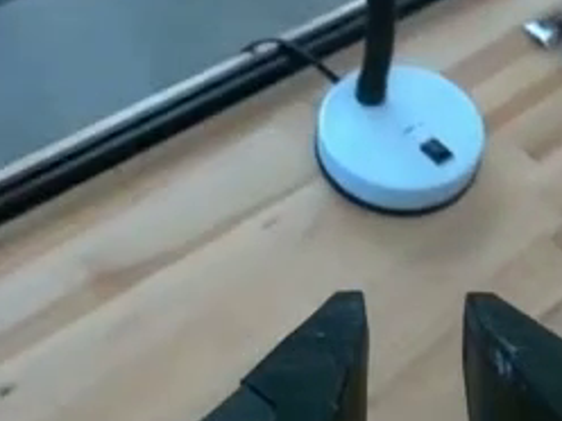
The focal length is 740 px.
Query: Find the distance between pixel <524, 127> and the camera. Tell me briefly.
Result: 577 millimeters, roughly.
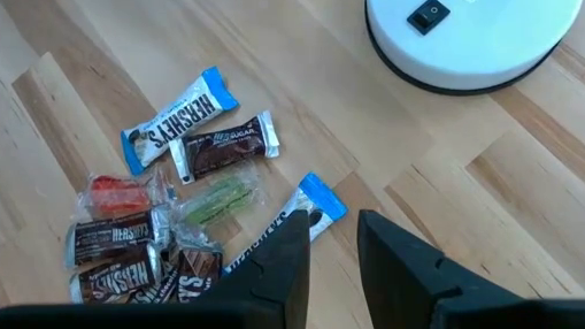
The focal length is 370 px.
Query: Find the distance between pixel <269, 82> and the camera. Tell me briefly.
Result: 269 millimeters, roughly.
